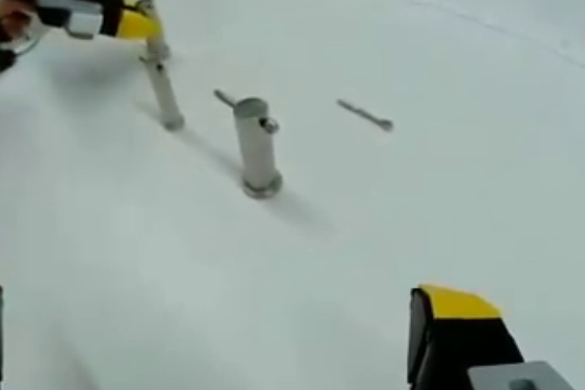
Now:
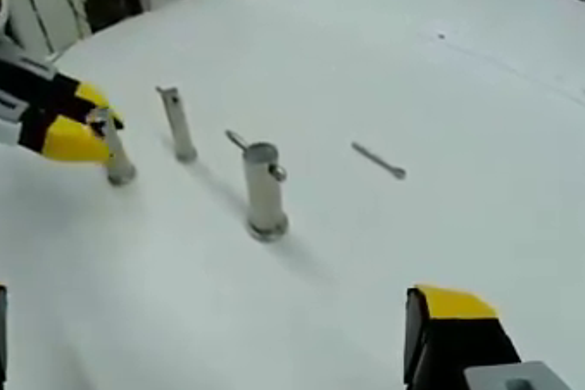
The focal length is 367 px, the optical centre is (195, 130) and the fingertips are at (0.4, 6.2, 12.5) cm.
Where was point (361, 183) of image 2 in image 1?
[350, 137]
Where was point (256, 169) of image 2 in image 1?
[247, 124]
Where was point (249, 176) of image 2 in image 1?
[240, 133]
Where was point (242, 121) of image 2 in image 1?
[229, 82]
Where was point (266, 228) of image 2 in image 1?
[260, 186]
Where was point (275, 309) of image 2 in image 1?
[276, 265]
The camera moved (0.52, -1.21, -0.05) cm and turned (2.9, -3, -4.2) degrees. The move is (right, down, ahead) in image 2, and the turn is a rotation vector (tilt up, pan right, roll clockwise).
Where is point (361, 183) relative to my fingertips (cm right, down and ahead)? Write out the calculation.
In image 1: (350, 137)
Lens distortion: too large to triangulate
Depth ≈ 24.1 cm
Right of the camera ≈ 11.9 cm
Down from the camera ≈ 3.8 cm
From the fingertips = (right, down, depth) - fingertips = (11.9, 3.8, 24.1) - (0.4, 6.2, 12.5) = (11.5, -2.4, 11.6) cm
If I closed now, would that point be between the fingertips? no
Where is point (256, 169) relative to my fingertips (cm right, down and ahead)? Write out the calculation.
In image 1: (247, 124)
Lens distortion: small
Without the rotation = (247, 124) rotated by (-2.9, 3, 4.2) degrees = (266, 147)
Shift in y = 147 - 169 = -22 px
Pixels from centre = 147 - 130 = 17 px
Depth = (focal length · move down - pixels from centre · move ahead) / shift = (367 · (-1.21) - 17 · (-0.05)) / (-22) = (-444.07 - (-0.85)) / (-22) = -443.22 / (-22) = 20.1 cm
Right of the camera = (x - centre x) · depth / focal length = (256 - 195) · 20.1 / 367 = 3.3 cm
Down from the camera = (y - centre y) · depth / focal length = (169 - 130) · 20.1 / 367 = 2.1 cm
From the fingertips = (right, down, depth) - fingertips = (3.3, 2.1, 20.1) - (0.4, 6.2, 12.5) = (2.9, -4.1, 7.6) cm
If I closed now, would that point be between the fingertips? no
